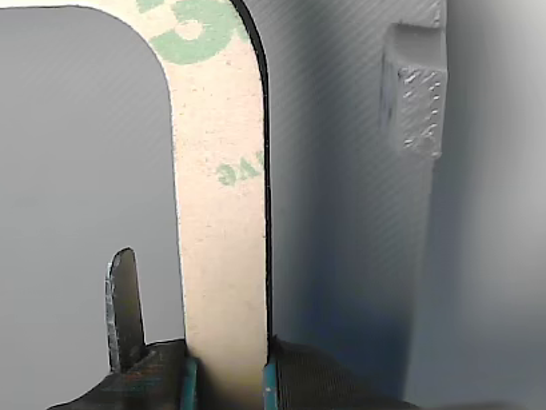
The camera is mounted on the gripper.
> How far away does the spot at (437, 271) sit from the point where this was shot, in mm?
200 mm
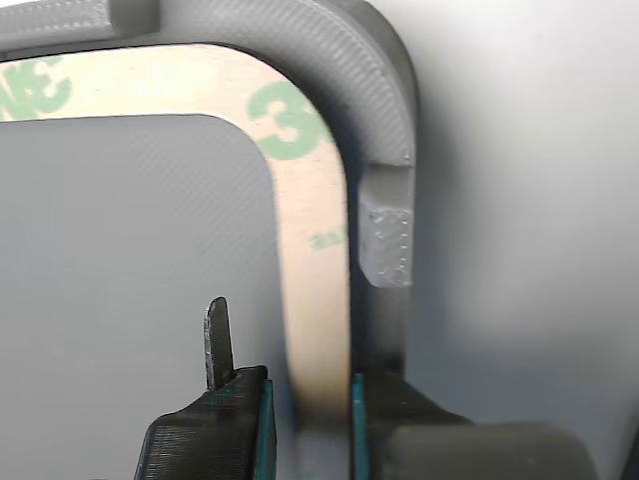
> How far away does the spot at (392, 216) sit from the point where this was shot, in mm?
96 mm
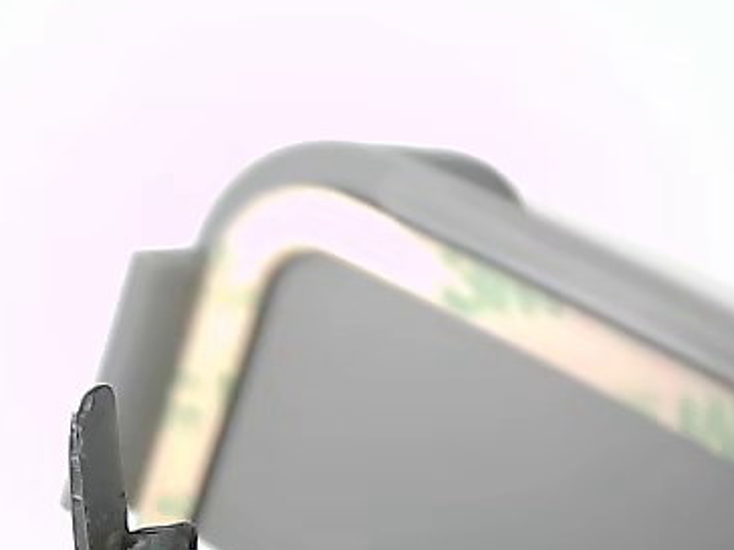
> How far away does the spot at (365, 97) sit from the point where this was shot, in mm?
304 mm
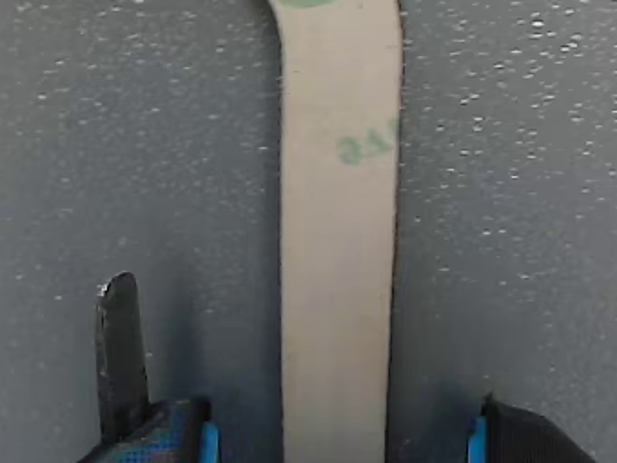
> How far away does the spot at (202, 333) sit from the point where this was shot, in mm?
129 mm
